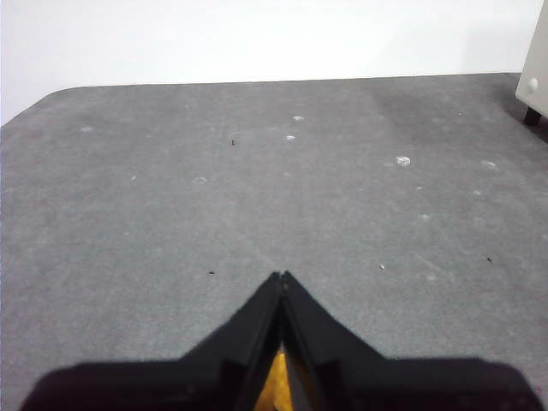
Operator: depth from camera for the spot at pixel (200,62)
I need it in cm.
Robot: 70.7 cm.
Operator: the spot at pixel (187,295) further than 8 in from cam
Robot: Yes.
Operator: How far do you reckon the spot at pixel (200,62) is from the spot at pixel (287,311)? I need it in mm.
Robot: 685 mm.
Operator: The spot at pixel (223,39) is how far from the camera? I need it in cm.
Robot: 68.8 cm.
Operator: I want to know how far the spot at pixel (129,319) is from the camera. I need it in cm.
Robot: 26.7 cm.
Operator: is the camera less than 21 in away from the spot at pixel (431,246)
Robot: Yes.
